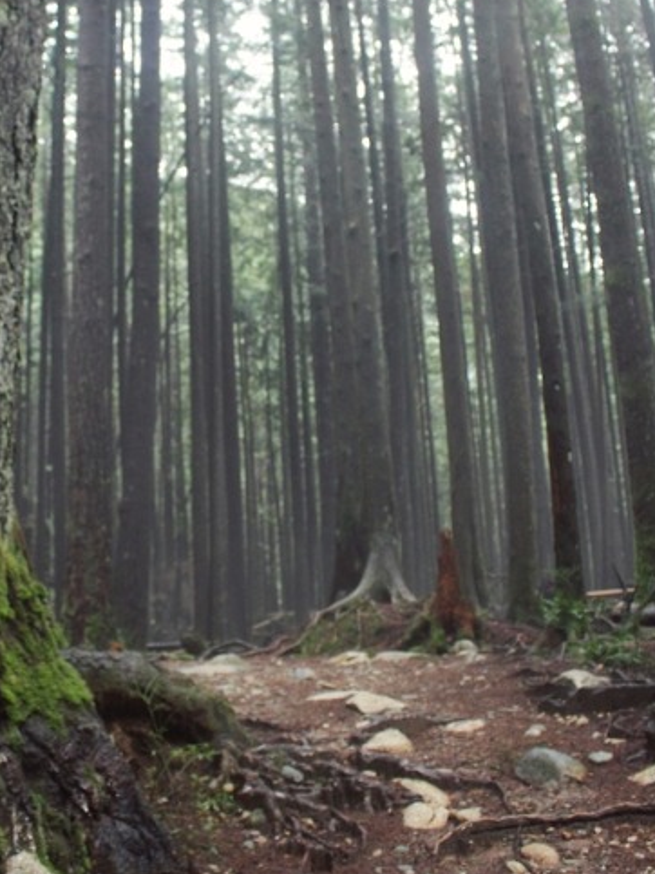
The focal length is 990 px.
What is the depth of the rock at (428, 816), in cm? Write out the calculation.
Edges: (402, 814), (449, 820)
Real span ≈ 18.4 cm
Span in pixels = sqrt((449 - 402)^2 + (820 - 814)^2) = 47 px
Distance = focal length * real span / span in pixels = 990 * 18.4 / 47 = 387.6 cm
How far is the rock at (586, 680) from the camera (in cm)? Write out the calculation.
Edges: (557, 680), (610, 680)
Real span ≈ 30.6 cm
Span in pixels = 610 - 557 = 53 px
Distance = focal length * real span / span in pixels = 990 * 30.6 / 53 = 571.6 cm
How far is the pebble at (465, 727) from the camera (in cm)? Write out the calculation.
Edges: (444, 729), (485, 726)
Real span ≈ 22.2 cm
Span in pixels = sqrt((485 - 444)^2 + (729 - 726)^2) = 41 px
Distance = focal length * real span / span in pixels = 990 * 22.2 / 41 = 536.0 cm
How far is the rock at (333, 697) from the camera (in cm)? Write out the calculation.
Edges: (307, 697), (353, 695)
Real span ≈ 30.3 cm
Span in pixels = sqrt((353 - 307)^2 + (697 - 695)^2) = 46 px
Distance = focal length * real span / span in pixels = 990 * 30.3 / 46 = 652.1 cm
